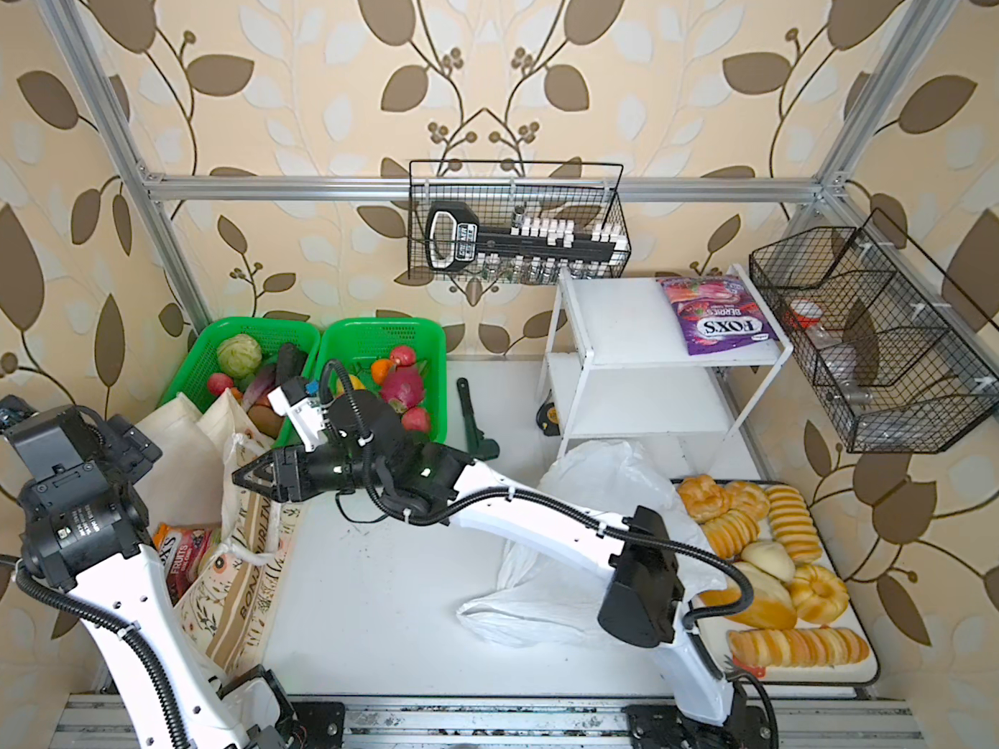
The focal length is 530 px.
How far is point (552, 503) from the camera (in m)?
0.533
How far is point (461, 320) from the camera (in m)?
1.185
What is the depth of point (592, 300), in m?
0.844
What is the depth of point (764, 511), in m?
0.935
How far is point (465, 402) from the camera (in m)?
1.137
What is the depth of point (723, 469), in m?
1.036
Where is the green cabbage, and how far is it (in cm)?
(239, 355), 111.9 cm
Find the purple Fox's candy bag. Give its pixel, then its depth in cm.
(716, 313), 78.8 cm
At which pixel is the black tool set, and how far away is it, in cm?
(455, 237), 84.9 cm
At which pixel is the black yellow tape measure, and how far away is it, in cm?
(545, 423), 107.3 cm
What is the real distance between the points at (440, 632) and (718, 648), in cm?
42.9
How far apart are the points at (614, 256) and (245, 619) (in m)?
0.787
